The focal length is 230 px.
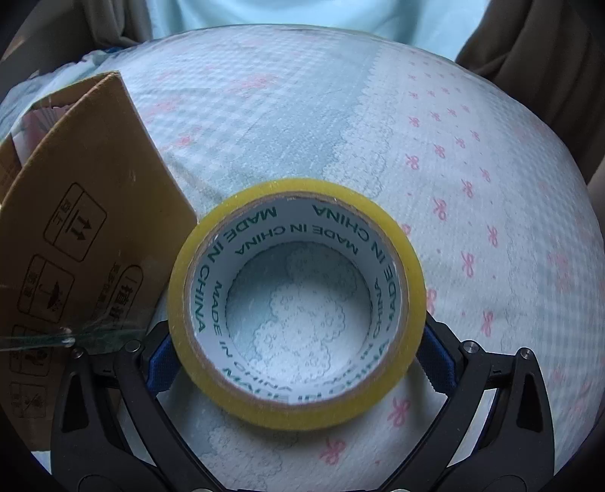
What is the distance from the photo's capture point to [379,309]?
0.092 m

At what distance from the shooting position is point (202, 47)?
26.8 cm

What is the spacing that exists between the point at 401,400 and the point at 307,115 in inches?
7.25

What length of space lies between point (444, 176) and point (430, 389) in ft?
0.419

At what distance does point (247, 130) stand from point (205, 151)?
33 millimetres

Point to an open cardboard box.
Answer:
[87,211]

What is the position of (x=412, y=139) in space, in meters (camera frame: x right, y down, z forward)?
(0.080, -0.068, 0.148)

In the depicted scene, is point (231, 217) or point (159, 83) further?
point (159, 83)

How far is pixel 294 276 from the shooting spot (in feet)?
0.363

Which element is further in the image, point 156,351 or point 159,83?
point 159,83

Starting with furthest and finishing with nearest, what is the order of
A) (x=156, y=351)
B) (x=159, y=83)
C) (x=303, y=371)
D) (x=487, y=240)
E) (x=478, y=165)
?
(x=159, y=83), (x=478, y=165), (x=487, y=240), (x=303, y=371), (x=156, y=351)

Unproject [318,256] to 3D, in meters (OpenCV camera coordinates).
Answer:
(0.008, 0.012, 0.113)

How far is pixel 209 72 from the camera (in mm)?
207

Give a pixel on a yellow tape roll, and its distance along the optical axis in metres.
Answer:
(410, 273), 0.080 metres

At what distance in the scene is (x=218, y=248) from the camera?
92 millimetres

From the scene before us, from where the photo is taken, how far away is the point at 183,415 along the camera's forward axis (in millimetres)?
70

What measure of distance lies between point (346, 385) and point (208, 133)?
0.560 feet

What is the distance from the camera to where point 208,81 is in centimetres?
19.4

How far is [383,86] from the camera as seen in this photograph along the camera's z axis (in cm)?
18.7
